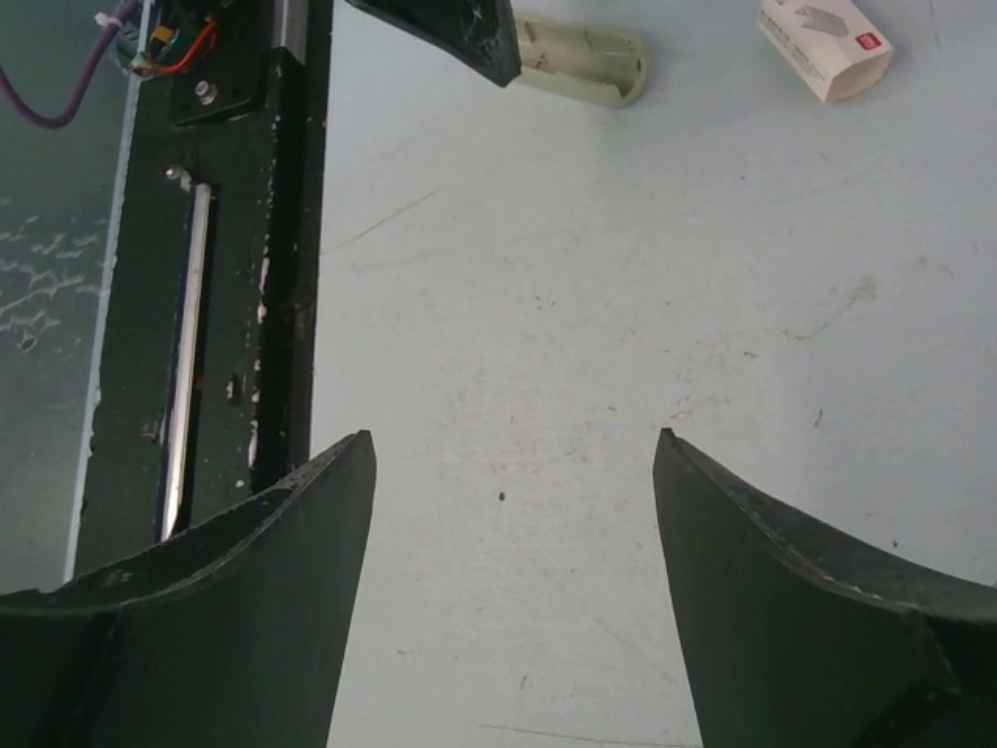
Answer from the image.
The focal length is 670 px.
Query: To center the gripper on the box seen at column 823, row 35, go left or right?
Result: right
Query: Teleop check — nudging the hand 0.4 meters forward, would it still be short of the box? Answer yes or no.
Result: no
